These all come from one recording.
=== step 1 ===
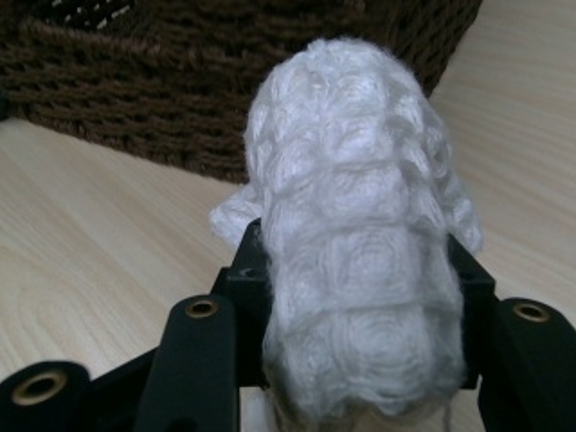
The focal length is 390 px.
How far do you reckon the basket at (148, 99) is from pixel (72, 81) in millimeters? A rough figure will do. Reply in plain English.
The segment joining the basket at (148, 99) and pixel (72, 81) has a length of 49 millimetres.

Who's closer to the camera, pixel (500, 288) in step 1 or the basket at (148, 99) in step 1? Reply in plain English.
Of pixel (500, 288) in step 1 and the basket at (148, 99) in step 1, the one in front from the camera's view is pixel (500, 288) in step 1.

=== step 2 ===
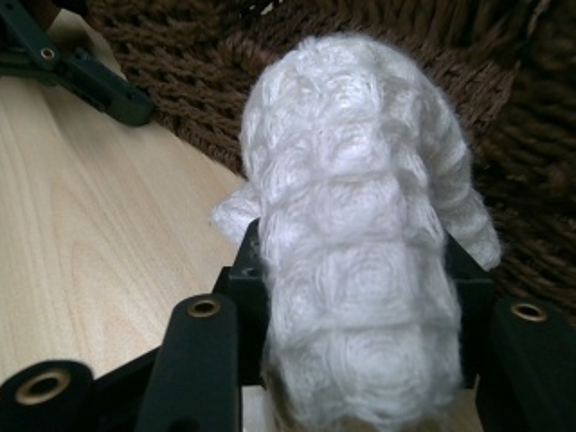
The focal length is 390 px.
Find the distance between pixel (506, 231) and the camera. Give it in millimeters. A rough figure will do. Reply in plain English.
Pixel (506, 231) sits 83 millimetres from the camera.

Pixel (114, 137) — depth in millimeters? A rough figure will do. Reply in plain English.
Pixel (114, 137) is at a depth of 210 millimetres.

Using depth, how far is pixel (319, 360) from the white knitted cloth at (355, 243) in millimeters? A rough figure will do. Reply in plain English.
The distance from pixel (319, 360) to the white knitted cloth at (355, 243) is 19 millimetres.

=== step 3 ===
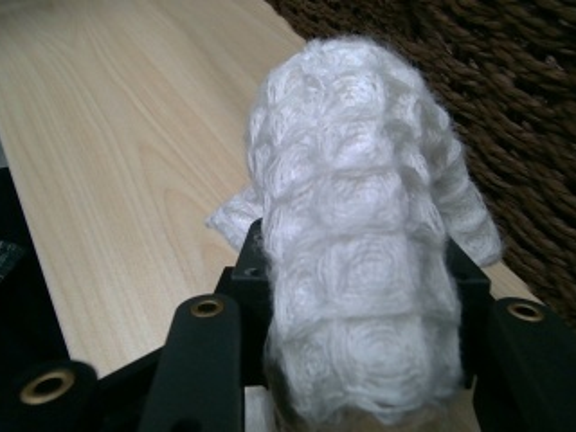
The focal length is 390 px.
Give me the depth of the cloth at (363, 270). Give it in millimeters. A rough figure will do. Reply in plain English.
Relative to the camera, the cloth at (363, 270) sits at a depth of 61 millimetres.

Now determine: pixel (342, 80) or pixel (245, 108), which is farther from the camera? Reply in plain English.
Between pixel (342, 80) and pixel (245, 108), the more distant from the lens is pixel (245, 108).

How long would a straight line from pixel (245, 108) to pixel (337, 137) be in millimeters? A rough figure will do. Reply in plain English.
From pixel (245, 108) to pixel (337, 137) it is 173 millimetres.

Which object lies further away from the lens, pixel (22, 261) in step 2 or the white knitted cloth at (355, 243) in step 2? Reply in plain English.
In terms of distance to the camera, between pixel (22, 261) in step 2 and the white knitted cloth at (355, 243) in step 2 the larger belongs to pixel (22, 261) in step 2.

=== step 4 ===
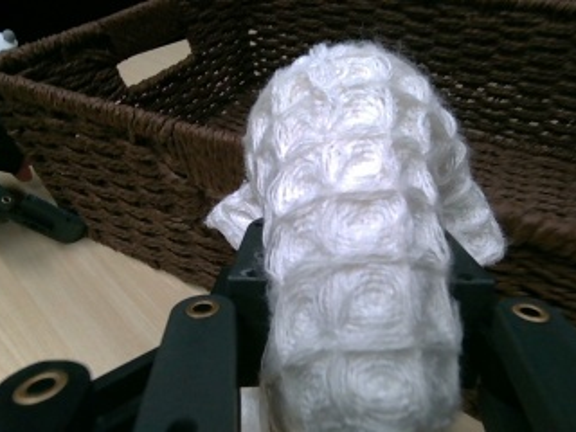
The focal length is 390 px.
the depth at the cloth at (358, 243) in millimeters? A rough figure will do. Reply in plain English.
The camera's distance to the cloth at (358, 243) comes out to 63 millimetres.

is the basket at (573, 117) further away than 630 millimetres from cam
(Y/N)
N

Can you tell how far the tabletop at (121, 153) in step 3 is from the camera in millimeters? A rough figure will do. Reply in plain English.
The tabletop at (121, 153) in step 3 appears at a camera distance of 225 millimetres.

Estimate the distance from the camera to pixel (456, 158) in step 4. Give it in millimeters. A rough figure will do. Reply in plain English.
In camera coordinates, pixel (456, 158) in step 4 has a depth of 80 millimetres.

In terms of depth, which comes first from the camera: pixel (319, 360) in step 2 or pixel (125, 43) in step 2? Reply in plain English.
When pixel (319, 360) in step 2 and pixel (125, 43) in step 2 are compared by distance to the camera, the closer is pixel (319, 360) in step 2.

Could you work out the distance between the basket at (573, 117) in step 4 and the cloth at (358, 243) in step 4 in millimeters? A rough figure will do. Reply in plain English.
The Euclidean distance from the basket at (573, 117) in step 4 to the cloth at (358, 243) in step 4 measures 337 millimetres.

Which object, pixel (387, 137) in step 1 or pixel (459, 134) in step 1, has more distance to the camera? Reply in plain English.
Depth comparison of pixel (387, 137) in step 1 and pixel (459, 134) in step 1: the farther is pixel (459, 134) in step 1.

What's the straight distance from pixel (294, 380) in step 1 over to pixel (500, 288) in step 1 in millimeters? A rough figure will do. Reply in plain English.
The estimated distance from pixel (500, 288) in step 1 to pixel (294, 380) in step 1 is 128 millimetres.

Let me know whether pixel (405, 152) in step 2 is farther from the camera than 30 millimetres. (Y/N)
Y

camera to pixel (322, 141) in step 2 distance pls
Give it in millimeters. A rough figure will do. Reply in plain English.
Pixel (322, 141) in step 2 sits 71 millimetres from the camera.

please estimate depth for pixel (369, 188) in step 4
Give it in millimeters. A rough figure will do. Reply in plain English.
The depth of pixel (369, 188) in step 4 is 66 millimetres.

